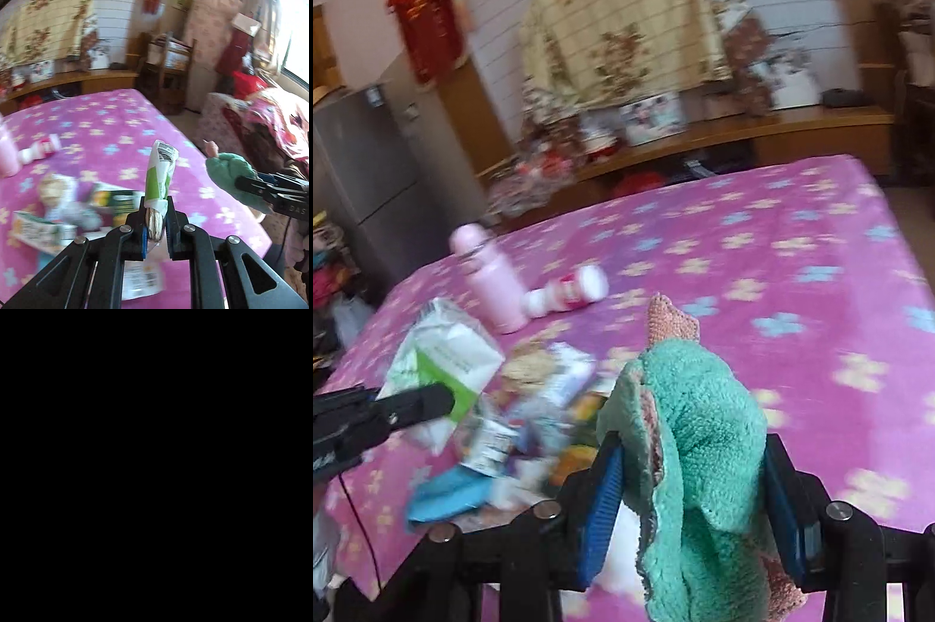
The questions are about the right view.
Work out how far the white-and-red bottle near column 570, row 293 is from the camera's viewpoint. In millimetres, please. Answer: 470
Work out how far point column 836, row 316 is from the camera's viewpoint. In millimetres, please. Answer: 303
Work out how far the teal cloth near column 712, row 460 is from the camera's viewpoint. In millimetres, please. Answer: 99
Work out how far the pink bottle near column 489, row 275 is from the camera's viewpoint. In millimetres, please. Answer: 479
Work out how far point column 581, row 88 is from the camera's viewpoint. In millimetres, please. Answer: 1475
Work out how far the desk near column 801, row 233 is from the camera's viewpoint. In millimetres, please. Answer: 434
